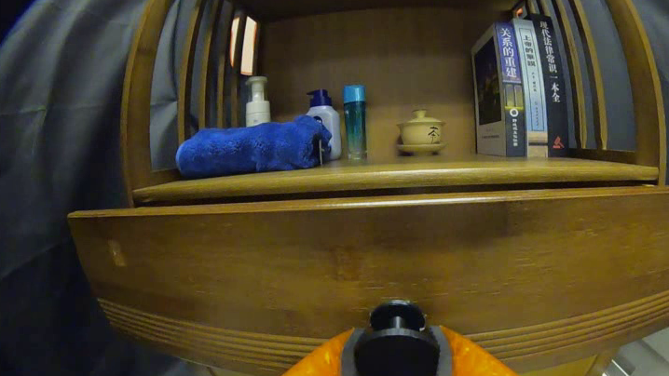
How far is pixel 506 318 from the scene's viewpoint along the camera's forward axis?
0.120 metres

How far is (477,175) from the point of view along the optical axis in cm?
19.6

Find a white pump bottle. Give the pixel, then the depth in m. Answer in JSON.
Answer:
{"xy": [256, 101], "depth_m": 0.488}

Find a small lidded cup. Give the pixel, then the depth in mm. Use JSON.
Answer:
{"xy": [422, 132], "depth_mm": 444}

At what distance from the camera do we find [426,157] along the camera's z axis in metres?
0.422

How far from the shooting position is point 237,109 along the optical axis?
479 millimetres

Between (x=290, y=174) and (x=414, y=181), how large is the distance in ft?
0.348

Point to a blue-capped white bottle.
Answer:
(325, 118)

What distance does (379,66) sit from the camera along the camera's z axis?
0.519 m

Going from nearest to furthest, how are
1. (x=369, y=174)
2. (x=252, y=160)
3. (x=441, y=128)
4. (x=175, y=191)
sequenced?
1. (x=369, y=174)
2. (x=175, y=191)
3. (x=252, y=160)
4. (x=441, y=128)

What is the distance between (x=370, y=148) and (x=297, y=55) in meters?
0.258

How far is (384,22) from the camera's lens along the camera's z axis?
1.651 ft

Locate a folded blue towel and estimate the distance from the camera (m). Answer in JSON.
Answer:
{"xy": [253, 147], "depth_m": 0.297}

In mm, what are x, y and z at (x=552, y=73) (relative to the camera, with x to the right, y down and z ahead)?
(285, -194, 312)

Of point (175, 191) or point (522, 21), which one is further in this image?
point (522, 21)

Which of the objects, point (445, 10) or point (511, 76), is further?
point (445, 10)

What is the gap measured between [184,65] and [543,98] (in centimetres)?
47.4

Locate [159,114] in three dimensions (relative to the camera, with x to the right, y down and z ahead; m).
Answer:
(-0.624, -0.302, 0.911)

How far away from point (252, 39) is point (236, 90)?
156mm

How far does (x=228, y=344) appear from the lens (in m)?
0.156

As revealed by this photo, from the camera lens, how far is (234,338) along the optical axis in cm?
15.4
